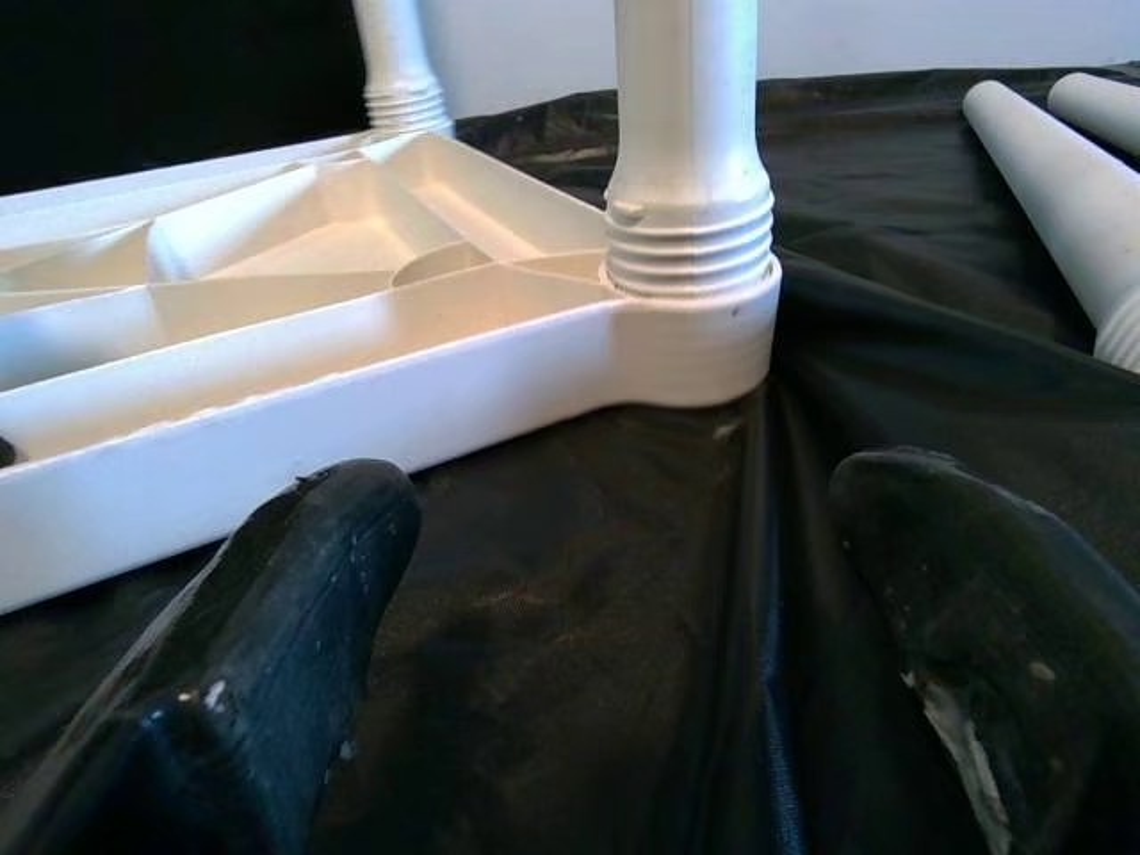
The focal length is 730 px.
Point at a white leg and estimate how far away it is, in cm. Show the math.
Location: (401, 89)
Opposite edges: (368, 76), (429, 61)
Span in pixels = sqrt((429 - 368)**2 + (76 - 61)**2) = 63 px
Physical span ~ 4.9 cm
Depth = focal length * physical span / span in pixels = 730 * 4.9 / 63 = 56.8 cm
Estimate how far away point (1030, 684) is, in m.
0.064
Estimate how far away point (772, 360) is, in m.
0.207
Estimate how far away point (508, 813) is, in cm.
10.2
